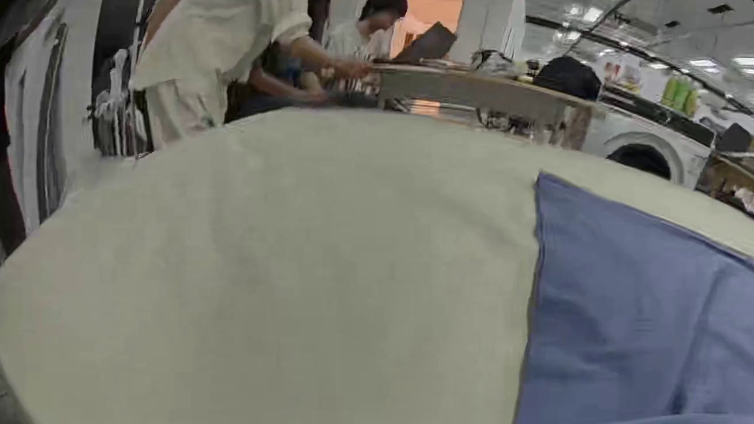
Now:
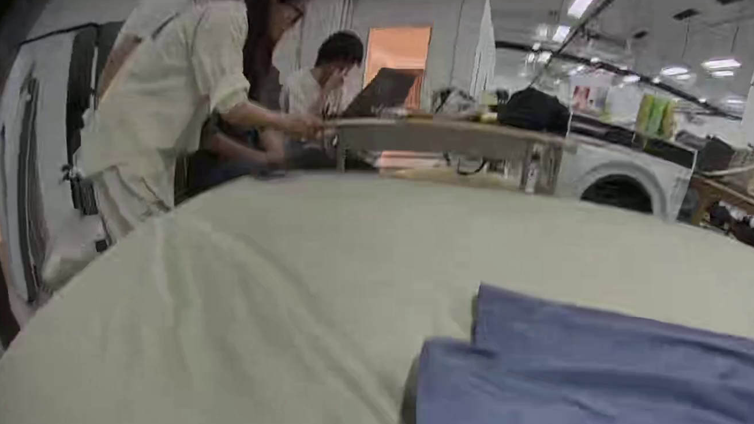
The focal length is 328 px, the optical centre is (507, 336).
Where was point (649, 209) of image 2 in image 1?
[668, 177]
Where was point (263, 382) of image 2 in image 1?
[361, 199]
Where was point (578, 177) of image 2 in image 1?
[604, 141]
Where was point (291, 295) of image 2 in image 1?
[374, 162]
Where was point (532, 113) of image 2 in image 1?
[565, 80]
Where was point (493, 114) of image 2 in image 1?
[529, 77]
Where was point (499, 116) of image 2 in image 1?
[535, 79]
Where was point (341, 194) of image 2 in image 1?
[393, 121]
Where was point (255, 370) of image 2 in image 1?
[352, 193]
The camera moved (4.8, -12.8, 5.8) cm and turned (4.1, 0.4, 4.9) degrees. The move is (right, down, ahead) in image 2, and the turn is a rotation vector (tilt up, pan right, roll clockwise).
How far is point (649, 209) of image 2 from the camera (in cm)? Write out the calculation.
Same point in image 1: (668, 177)
Lens distortion: too large to triangulate
Estimated depth ≈ 129.3 cm
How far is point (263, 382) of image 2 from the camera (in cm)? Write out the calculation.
Same point in image 1: (361, 199)
Lens distortion: too large to triangulate
Estimated depth ≈ 20.9 cm
